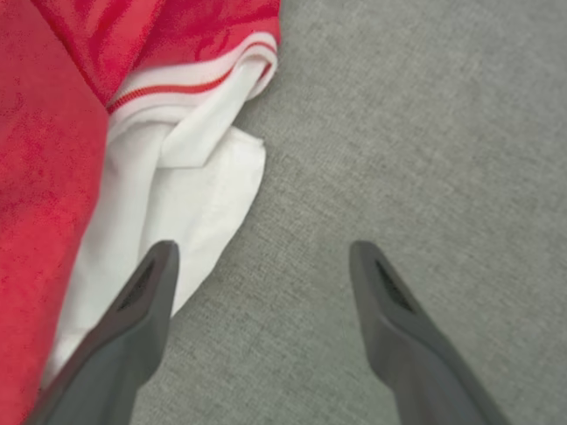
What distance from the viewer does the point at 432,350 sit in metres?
0.077

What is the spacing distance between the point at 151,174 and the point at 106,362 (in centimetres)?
8.9

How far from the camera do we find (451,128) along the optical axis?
6.82 inches

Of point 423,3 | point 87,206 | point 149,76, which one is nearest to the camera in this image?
point 87,206

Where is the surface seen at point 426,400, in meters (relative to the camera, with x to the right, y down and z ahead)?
(0.024, 0.031, 0.071)

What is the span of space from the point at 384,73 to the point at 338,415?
13.3 centimetres

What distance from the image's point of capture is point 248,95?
157mm

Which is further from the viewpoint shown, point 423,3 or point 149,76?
point 423,3

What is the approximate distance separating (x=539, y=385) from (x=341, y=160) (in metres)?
0.116

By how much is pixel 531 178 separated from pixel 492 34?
0.205 ft

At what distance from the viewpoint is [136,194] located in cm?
14.5

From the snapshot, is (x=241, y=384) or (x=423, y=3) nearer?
(x=241, y=384)

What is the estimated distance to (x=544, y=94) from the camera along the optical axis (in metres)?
0.182

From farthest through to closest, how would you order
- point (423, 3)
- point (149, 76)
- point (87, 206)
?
point (423, 3) > point (149, 76) > point (87, 206)

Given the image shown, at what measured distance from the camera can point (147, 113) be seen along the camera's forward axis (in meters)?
0.144

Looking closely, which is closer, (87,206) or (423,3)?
(87,206)

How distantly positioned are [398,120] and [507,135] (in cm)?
4.6

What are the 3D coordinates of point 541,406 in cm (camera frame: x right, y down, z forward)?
(9.9, 7.5, 16.4)

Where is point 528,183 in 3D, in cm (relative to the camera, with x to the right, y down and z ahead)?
(9.8, -1.2, 17.5)

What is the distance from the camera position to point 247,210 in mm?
153

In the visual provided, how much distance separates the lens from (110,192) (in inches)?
5.70

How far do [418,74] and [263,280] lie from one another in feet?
0.336

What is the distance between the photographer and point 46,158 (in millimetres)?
118
